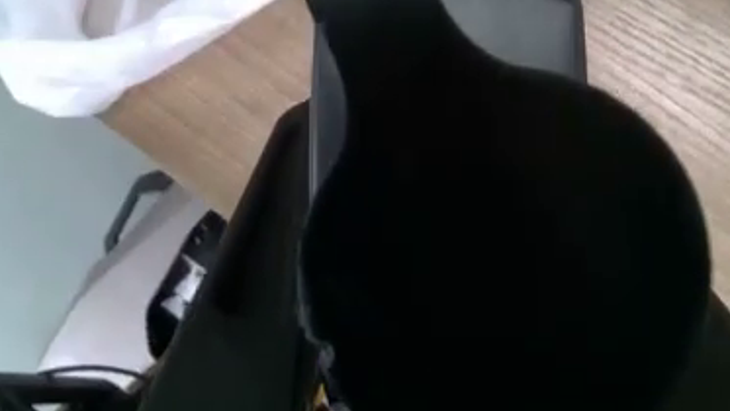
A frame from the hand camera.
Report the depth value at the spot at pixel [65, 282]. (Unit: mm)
From the viewpoint of this photo, the spot at pixel [65, 282] is 1295 mm away.
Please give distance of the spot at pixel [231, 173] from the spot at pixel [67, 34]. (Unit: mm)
In the real scene, the spot at pixel [231, 173] and the spot at pixel [67, 34] are separated by 137 mm, point to point.
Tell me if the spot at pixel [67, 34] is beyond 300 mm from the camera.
yes
